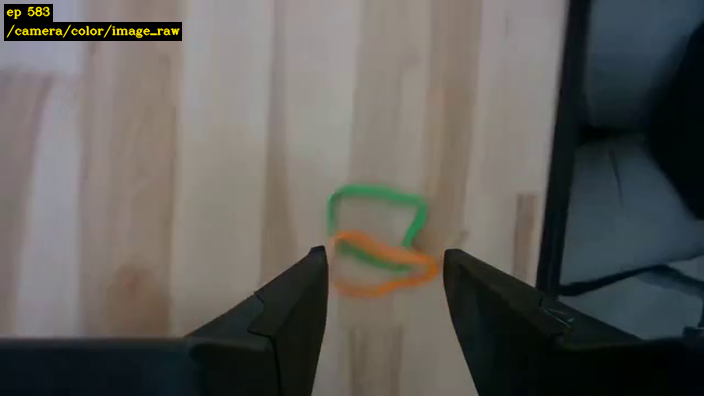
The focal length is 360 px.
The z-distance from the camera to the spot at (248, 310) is sixty-seven millimetres.
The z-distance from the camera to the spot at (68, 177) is one hundred sixty-nine millimetres.
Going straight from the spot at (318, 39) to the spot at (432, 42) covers sixty-nine millimetres.
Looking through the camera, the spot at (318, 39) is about one hundred ninety-four millimetres away.
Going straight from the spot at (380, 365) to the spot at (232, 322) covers one hundred eighty-four millimetres.
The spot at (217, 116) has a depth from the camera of one hundred eighty-four millimetres.
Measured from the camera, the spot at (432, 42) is two hundred eleven millimetres away.
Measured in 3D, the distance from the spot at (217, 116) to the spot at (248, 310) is one hundred forty-three millimetres.
